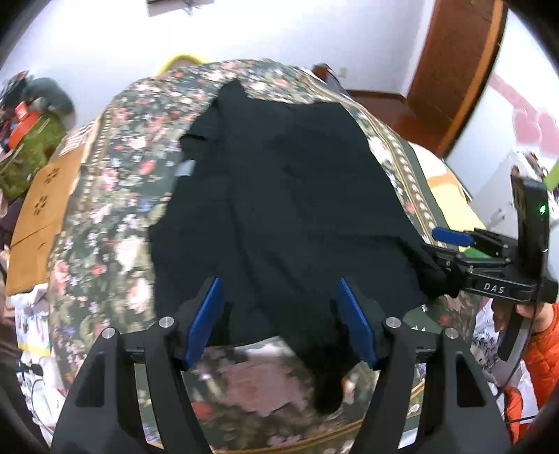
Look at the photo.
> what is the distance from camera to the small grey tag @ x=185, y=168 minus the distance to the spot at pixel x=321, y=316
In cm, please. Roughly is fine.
10 centimeters
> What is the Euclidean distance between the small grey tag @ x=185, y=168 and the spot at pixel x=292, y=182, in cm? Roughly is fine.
14 centimeters
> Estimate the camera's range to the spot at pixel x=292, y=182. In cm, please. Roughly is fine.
24 centimeters
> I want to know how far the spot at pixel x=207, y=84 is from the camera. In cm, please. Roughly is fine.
56 centimeters
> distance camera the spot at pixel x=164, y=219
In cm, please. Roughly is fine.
21 centimeters
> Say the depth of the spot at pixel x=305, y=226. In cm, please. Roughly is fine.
21 centimeters
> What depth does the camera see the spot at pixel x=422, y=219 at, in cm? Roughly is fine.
30 centimeters
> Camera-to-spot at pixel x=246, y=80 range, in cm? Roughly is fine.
57 centimeters
